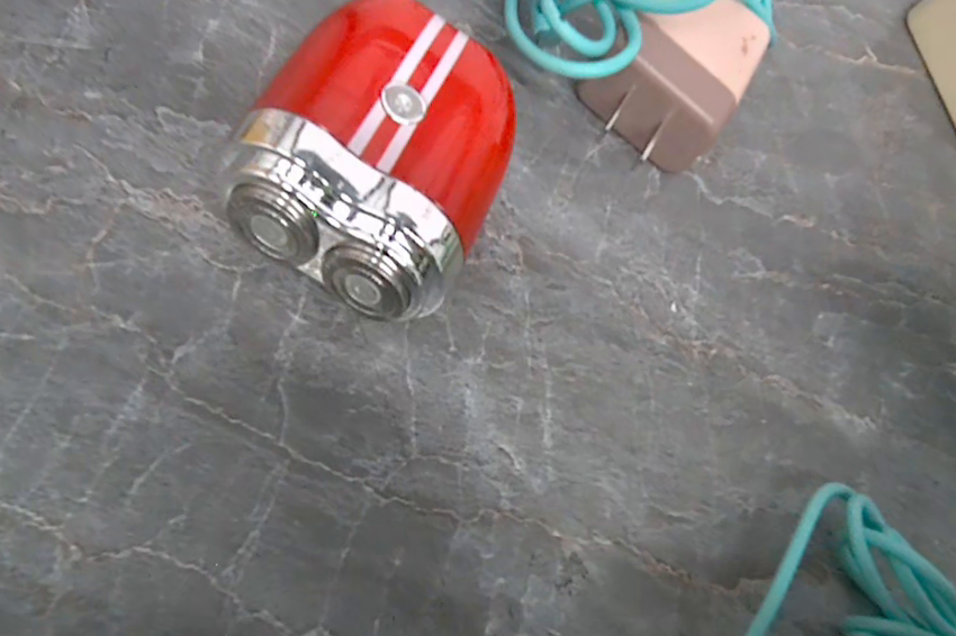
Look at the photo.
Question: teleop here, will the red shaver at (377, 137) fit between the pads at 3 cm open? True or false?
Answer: false

